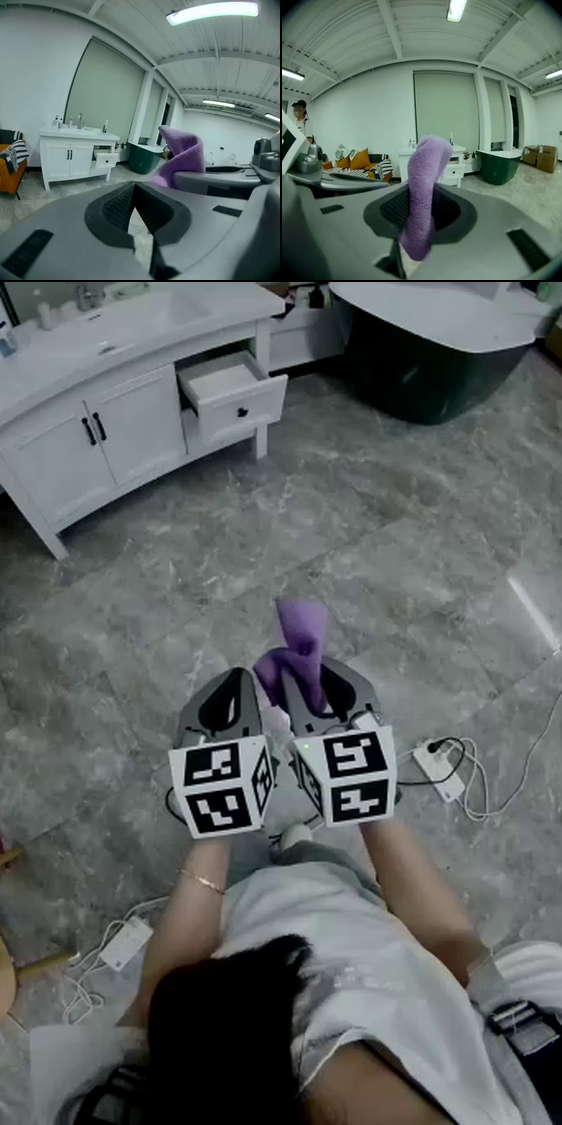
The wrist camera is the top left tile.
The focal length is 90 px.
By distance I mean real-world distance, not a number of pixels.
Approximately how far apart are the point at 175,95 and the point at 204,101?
3.875 feet

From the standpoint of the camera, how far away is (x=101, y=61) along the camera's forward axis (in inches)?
49.47

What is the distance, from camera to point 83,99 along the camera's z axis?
1284mm

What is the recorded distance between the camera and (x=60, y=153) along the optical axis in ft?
2.512

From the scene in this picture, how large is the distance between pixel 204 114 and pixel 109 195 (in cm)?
515.6

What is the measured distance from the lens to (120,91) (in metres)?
1.783

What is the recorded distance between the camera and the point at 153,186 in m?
0.092

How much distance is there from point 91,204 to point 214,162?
4.878 m

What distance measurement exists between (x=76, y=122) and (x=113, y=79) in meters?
1.161

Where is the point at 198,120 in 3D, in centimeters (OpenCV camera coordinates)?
(299.2, -96.3, 400.1)

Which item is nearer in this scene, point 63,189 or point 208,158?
point 63,189

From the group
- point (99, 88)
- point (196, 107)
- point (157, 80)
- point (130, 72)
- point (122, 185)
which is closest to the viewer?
point (122, 185)

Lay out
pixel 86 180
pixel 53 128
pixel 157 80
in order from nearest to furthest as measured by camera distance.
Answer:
pixel 53 128 < pixel 86 180 < pixel 157 80

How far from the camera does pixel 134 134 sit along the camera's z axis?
2.249 meters

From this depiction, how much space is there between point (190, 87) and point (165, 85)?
104.4 centimetres

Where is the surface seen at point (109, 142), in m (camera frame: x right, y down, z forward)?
(-0.443, 0.043, 1.216)

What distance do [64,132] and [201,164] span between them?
42.47 inches

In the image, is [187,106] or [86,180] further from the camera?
[187,106]

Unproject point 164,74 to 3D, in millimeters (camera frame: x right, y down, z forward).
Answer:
(766, -1944, 2212)

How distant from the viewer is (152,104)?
2.666 m

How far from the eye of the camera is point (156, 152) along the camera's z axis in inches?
72.19

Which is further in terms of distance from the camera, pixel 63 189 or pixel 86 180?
pixel 86 180

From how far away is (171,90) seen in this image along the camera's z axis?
2978mm
